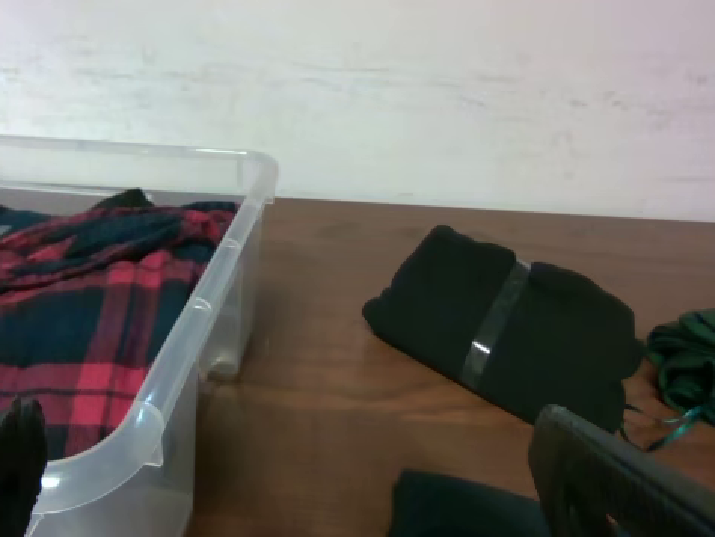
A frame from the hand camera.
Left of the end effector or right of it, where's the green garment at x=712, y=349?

Right, that's it.

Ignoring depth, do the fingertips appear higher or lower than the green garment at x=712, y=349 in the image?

The fingertips are lower in the image.

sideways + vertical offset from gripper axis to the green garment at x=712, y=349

Move 277 mm to the right and 112 mm down.

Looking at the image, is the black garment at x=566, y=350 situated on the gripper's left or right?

Right, as far as I can tell.

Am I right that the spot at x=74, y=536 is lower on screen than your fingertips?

Yes.

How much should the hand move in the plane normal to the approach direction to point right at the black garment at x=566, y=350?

In the gripper frame, pointing the fingers straight at the black garment at x=566, y=350 calls for a shift of 183 mm to the right and 116 mm down.

